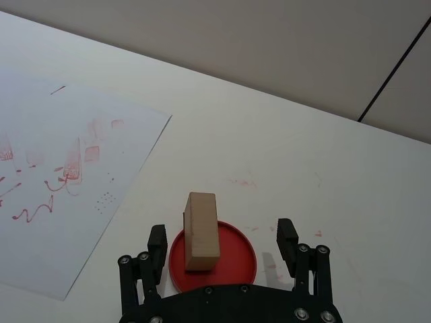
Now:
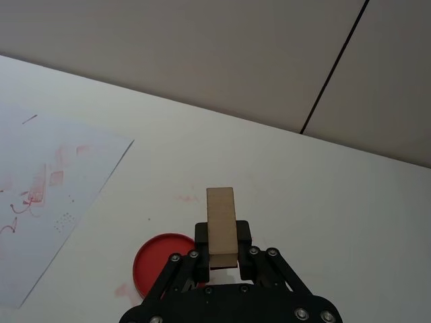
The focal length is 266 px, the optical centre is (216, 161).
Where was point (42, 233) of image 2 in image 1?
[81, 215]
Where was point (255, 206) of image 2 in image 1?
[317, 201]
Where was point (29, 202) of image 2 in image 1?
[65, 179]
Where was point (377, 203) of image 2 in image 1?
out of view
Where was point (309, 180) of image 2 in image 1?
[376, 176]
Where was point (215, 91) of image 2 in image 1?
[265, 72]
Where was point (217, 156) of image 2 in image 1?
[273, 142]
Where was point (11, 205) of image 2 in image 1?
[46, 182]
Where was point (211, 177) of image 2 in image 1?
[267, 164]
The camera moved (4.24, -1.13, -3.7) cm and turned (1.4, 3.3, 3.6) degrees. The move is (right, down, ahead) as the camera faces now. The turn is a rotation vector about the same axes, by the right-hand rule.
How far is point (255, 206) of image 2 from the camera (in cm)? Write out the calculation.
Match in image 1: (317, 201)
Lens distortion: small
Without the rotation = (317, 201) rotated by (-1.4, -3.3, -3.6) degrees = (303, 201)
Parallax in x = 303 - 255 = 48 px
Pixels from centre = 303 - 216 = 87 px
Depth = (focal length * move right - pixels from centre * move ahead) / parallax = (266 * 4.24 - 87 * (-3.7)) / 48 = (1127.84 - (-321.9)) / 48 = 1449.74 / 48 = 30.2 cm
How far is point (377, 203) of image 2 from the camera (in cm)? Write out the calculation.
Match in image 1: out of view, so can't triangulate
Depth by eye: about 33.9 cm
